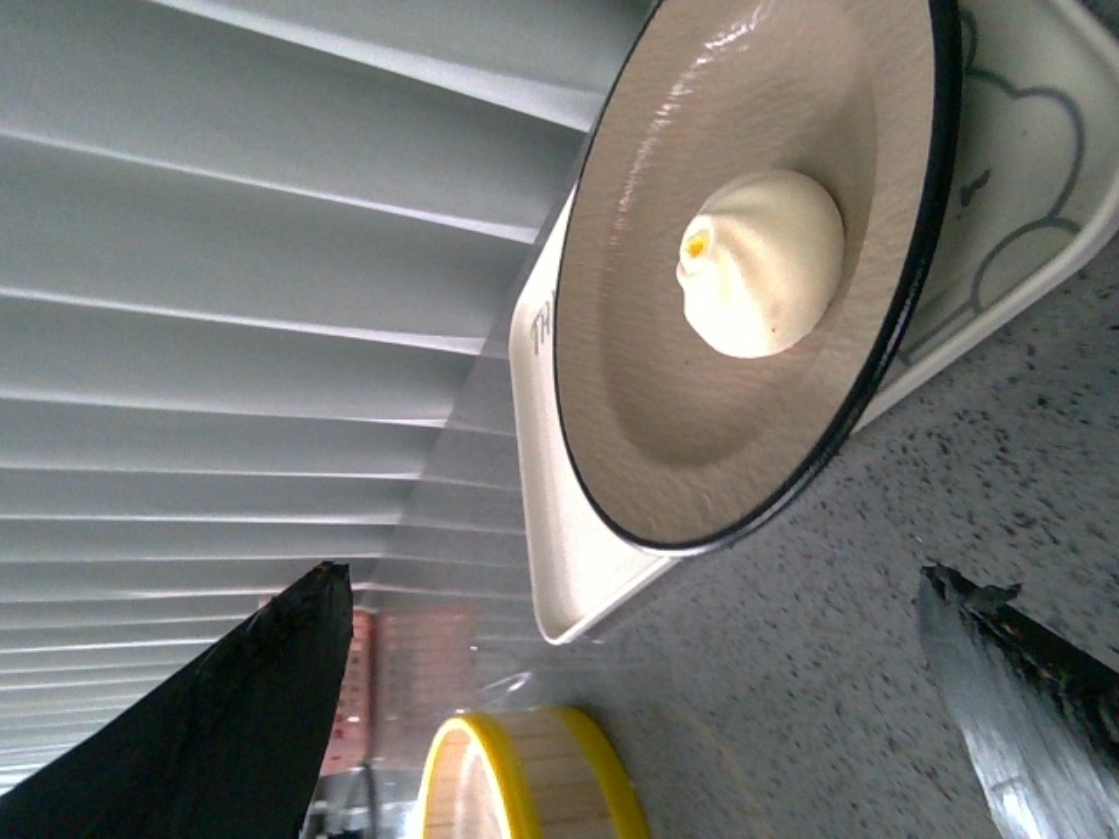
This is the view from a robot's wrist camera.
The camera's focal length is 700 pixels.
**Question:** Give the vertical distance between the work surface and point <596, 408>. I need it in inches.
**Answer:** 1.8 in.

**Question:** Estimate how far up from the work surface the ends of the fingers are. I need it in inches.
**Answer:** 5.0 in.

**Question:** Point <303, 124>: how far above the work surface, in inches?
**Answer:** 7.0 in.

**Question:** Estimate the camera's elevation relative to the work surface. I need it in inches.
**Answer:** 6.9 in.

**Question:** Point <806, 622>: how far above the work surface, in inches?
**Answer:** 0.0 in.

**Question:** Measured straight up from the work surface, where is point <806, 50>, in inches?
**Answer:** 1.1 in.

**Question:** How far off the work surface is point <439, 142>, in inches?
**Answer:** 3.4 in.

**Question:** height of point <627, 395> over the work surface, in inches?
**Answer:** 1.4 in.

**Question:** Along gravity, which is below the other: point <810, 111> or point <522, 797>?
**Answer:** Point <810, 111>.

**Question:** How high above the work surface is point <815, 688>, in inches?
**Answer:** 0.0 in.

